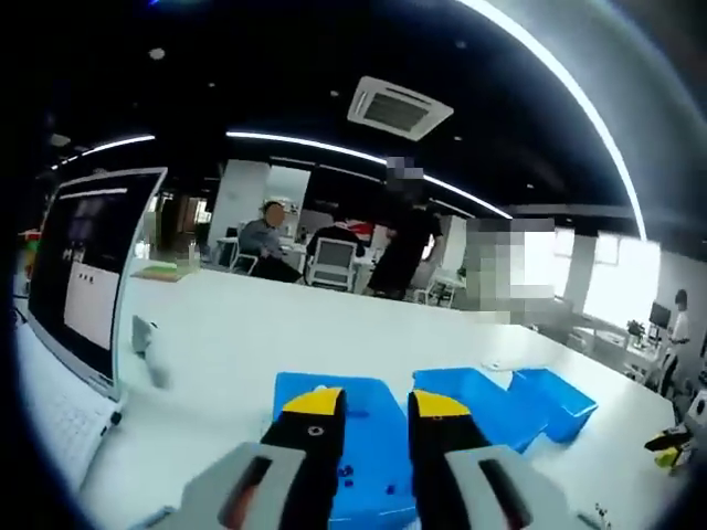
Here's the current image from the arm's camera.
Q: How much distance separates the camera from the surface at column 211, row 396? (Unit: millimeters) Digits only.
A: 204
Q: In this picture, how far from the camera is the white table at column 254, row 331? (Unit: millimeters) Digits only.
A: 409
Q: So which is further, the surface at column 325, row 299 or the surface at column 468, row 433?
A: surface at column 325, row 299
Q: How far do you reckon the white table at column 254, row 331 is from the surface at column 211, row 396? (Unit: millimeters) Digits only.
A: 213
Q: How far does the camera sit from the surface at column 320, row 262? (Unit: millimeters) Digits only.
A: 2546
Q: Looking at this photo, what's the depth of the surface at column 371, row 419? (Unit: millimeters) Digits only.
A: 248
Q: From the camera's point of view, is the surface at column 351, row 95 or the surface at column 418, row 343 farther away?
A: surface at column 351, row 95
